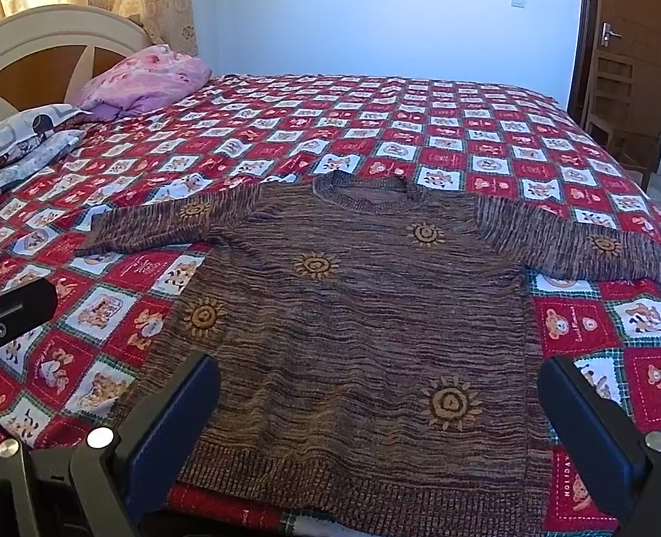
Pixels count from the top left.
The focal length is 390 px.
Question: farther from camera: point (107, 97) or the brown knitted sweater seen at (362, 333)?
[A] point (107, 97)
[B] the brown knitted sweater seen at (362, 333)
Answer: A

Question: Tell which is farther away: the red patchwork bedspread seen at (656, 345) or point (517, 64).
[A] point (517, 64)
[B] the red patchwork bedspread seen at (656, 345)
Answer: A

Question: What distance is point (289, 101) from the camera at?
[A] 0.595 m
[B] 2.203 m
[C] 1.144 m
Answer: C

Question: Which object, point (616, 357) or point (645, 0), has more distance to the camera?
[A] point (645, 0)
[B] point (616, 357)
Answer: A

Question: Check whether the distance from the camera to point (538, 211) exceeds 0.94 m.
[A] No
[B] Yes
Answer: A

